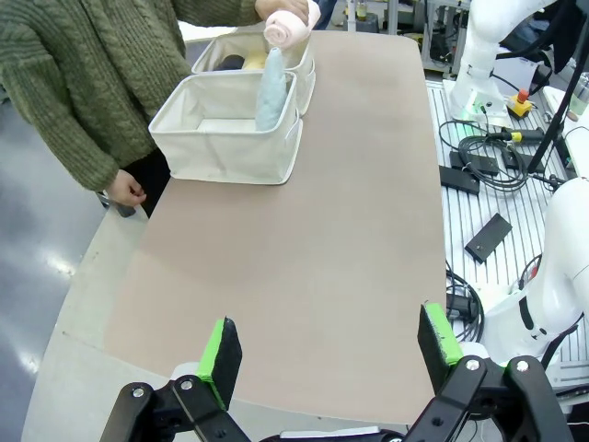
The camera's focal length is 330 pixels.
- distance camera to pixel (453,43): 2244 millimeters
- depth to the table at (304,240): 609 millimeters
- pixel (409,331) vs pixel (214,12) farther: Pixel (214,12)
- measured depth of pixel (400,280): 548 millimeters
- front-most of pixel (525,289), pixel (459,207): Pixel (525,289)
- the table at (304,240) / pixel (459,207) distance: 457 millimeters
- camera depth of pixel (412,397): 438 millimeters
